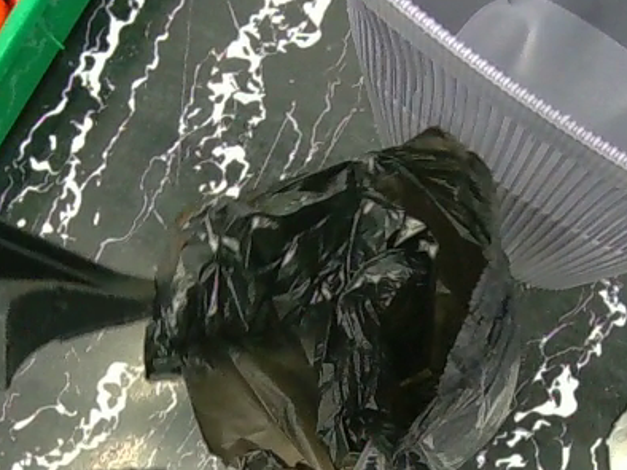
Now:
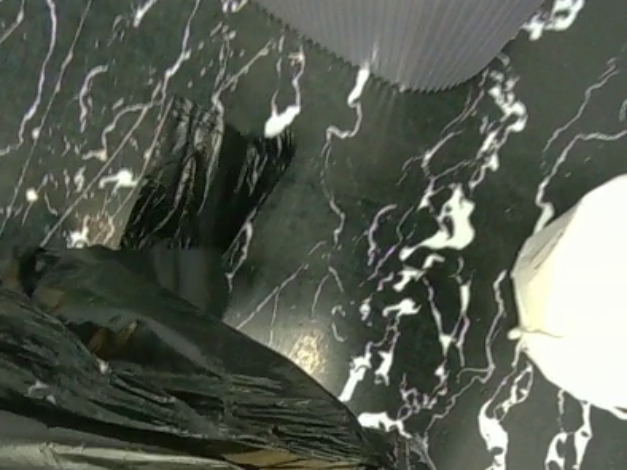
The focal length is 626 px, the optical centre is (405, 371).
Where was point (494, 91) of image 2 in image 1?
[602, 293]
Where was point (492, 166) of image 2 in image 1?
[596, 352]
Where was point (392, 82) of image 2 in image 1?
[521, 280]
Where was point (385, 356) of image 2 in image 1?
out of view
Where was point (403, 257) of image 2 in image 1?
[517, 419]
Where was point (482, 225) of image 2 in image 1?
[585, 399]
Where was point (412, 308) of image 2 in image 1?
[521, 462]
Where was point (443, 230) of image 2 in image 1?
[551, 400]
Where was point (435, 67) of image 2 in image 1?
[562, 283]
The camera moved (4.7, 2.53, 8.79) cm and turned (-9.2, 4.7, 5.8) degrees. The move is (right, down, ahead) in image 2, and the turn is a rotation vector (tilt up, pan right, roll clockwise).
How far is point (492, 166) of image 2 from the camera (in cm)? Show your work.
Same point in image 1: (596, 352)
Lens distortion: small
With the camera's turn undone = (596, 352) rotated by (9.2, -4.7, -5.8) degrees = (536, 235)
Shift in y = 235 - 166 = 69 px
Pixels from centre = 235 - 371 = -136 px
Depth = (focal length · move down - pixels from centre · move ahead) / shift = (626 · 2.53 - (-136) · 8.79) / 69 = (1583.78 - (-1195.44)) / 69 = 2779.22 / 69 = 40.3 cm
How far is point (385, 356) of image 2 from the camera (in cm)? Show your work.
Same point in image 1: out of view, so can't triangulate
Depth ≈ 41.0 cm
